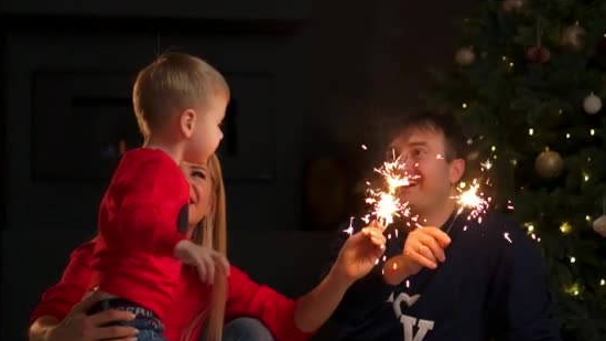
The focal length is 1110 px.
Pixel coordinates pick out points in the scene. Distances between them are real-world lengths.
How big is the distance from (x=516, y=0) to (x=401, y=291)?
42.5 inches

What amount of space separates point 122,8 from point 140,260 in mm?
1941

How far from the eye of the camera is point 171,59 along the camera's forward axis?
1.82m

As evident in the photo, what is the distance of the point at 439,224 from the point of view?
2475 millimetres

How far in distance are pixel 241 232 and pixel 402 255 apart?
133cm

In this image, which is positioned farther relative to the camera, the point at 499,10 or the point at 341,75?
the point at 341,75

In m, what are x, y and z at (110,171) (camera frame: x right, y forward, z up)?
(-0.64, 3.69, 0.00)

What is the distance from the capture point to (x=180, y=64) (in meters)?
1.80

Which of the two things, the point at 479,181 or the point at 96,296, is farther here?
the point at 479,181

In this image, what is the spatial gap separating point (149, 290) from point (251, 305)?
41 centimetres

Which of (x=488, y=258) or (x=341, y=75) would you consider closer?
(x=488, y=258)

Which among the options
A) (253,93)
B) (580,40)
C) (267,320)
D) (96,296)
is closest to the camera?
(96,296)

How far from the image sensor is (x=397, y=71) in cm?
393

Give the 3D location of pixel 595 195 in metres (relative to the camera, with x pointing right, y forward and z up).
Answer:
(0.76, 2.90, -0.07)

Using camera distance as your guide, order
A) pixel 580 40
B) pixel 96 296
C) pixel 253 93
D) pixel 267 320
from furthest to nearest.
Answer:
pixel 253 93 → pixel 580 40 → pixel 267 320 → pixel 96 296

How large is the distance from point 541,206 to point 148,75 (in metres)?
1.49

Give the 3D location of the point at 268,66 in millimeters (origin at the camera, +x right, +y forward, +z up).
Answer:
(-118, 3761, 351)

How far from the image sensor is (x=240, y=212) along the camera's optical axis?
3756mm

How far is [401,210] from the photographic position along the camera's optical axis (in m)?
2.35

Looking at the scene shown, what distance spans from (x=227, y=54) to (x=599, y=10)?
1282mm

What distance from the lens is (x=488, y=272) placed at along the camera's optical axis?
243cm

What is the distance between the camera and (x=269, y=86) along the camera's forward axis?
3746 millimetres

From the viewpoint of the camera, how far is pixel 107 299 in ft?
5.75
